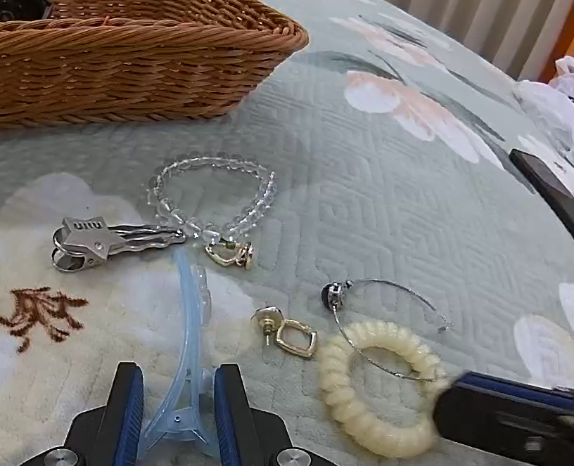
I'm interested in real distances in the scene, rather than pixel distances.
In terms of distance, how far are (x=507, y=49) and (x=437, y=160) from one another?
1.644m

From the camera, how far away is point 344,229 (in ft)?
0.686

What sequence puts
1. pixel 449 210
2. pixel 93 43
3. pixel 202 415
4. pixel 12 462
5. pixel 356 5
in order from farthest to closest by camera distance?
pixel 356 5
pixel 449 210
pixel 93 43
pixel 202 415
pixel 12 462

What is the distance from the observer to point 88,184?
172mm

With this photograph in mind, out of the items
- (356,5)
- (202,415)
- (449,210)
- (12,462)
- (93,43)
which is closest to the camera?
(12,462)

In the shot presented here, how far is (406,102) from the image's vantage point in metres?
0.411

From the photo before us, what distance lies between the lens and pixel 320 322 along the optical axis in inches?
6.33

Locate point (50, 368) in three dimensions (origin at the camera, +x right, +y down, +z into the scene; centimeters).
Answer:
(-6.8, 4.0, 10.8)

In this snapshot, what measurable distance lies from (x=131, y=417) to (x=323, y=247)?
0.121 m

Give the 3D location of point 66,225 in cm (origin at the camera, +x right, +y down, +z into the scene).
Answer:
(-7.6, -0.3, 13.8)

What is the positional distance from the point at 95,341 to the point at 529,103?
865 millimetres

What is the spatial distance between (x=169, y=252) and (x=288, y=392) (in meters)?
0.069

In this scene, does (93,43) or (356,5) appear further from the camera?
(356,5)

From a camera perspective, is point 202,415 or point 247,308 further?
point 247,308

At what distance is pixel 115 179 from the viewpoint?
18.0cm

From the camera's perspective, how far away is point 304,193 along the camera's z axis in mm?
220

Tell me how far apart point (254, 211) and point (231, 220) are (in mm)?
14

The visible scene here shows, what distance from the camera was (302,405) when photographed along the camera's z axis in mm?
132

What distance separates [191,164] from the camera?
205 millimetres

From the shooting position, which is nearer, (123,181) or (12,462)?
(12,462)

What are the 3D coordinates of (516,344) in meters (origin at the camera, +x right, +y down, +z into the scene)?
(0.123, 0.053, 0.200)

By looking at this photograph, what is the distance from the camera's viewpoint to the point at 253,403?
4.98 inches

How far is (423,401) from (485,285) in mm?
100
